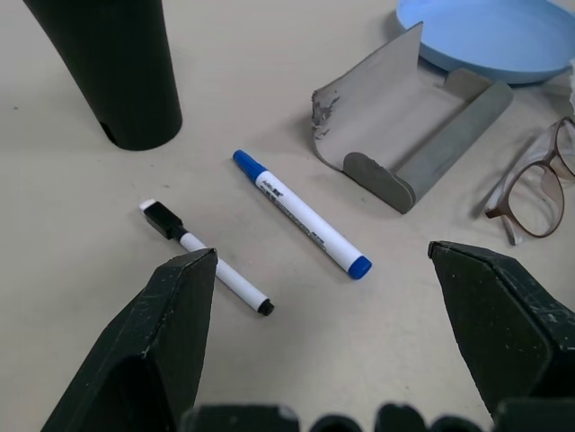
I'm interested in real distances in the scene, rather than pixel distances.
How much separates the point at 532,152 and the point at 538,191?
0.037m

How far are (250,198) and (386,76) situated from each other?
160mm

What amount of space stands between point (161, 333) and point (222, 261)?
135 mm

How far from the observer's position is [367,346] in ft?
0.577

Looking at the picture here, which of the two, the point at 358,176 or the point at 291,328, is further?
the point at 358,176

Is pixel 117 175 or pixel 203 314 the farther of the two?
pixel 117 175

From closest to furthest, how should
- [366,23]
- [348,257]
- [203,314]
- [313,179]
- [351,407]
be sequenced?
[203,314], [351,407], [348,257], [313,179], [366,23]

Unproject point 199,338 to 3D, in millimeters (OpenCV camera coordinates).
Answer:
(-21, 29, 84)

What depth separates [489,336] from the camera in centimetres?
7.5

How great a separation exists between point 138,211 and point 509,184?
0.763ft

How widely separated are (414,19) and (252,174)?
27.2cm

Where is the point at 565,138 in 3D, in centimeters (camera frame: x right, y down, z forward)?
(21.0, -6.1, 26.4)

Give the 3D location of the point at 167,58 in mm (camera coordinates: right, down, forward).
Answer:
(-79, -107, 232)

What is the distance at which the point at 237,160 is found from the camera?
24.0cm

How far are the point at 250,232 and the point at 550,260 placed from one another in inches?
7.03

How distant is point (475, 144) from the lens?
10.46 inches

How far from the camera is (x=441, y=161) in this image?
0.234 meters

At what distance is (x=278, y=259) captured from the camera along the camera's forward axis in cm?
20.2

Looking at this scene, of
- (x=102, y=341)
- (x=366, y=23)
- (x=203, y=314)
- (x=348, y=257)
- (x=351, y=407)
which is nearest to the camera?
(x=102, y=341)

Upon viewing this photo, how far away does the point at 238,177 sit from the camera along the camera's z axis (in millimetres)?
237

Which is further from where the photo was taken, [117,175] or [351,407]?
[117,175]

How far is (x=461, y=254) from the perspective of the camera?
3.43 inches

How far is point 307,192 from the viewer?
23.3 centimetres
